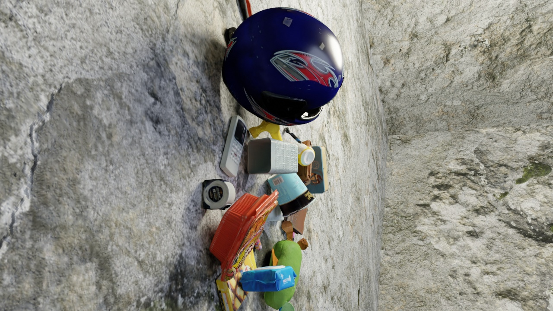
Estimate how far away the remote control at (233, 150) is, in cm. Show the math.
Edge pixels: (241, 117), (227, 175)
Actual size parallel to the image plane ≈ 14.4 cm
Size in pixels = √((241 - 227)² + (175 - 117)²) = 60 px
Focal length ≈ 400 px
Depth = focal length · actual size / size in pixels = 400 · 14.4 / 60 = 96.0 cm
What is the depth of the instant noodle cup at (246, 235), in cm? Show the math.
Edge pixels: (255, 196), (221, 280)
Actual size parallel to the image plane ≈ 19.8 cm
Size in pixels = √((255 - 221)² + (280 - 196)²) = 91 px
Depth = focal length · actual size / size in pixels = 400 · 19.8 / 91 = 87.0 cm
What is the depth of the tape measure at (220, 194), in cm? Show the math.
Edge pixels: (201, 194), (235, 194)
Actual size parallel to the image plane ≈ 7.1 cm
Size in pixels = 235 - 201 = 34 px
Depth = focal length · actual size / size in pixels = 400 · 7.1 / 34 = 83.5 cm
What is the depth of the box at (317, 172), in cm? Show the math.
Edge pixels: (316, 145), (316, 193)
Actual size parallel to the image plane ≈ 17.1 cm
Size in pixels = 193 - 145 = 48 px
Depth = focal length · actual size / size in pixels = 400 · 17.1 / 48 = 142.5 cm
